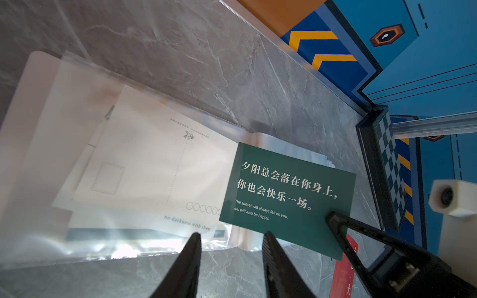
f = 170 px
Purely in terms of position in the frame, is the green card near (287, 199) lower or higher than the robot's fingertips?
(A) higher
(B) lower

(A) higher

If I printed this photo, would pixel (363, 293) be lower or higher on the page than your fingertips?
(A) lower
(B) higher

(A) lower

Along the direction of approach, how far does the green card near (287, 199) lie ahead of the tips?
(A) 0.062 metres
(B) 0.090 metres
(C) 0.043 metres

(B) 0.090 metres

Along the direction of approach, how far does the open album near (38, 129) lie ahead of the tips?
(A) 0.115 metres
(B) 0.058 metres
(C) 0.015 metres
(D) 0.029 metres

(B) 0.058 metres

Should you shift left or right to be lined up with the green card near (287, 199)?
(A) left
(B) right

(B) right

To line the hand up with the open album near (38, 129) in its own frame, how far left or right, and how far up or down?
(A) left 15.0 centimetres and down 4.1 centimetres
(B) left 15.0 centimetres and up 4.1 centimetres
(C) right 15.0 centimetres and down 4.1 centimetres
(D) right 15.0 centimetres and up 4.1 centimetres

(B) left 15.0 centimetres and up 4.1 centimetres

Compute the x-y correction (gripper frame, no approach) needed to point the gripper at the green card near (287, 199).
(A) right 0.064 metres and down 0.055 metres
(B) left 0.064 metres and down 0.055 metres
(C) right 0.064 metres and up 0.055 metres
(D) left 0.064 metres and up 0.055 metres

(A) right 0.064 metres and down 0.055 metres

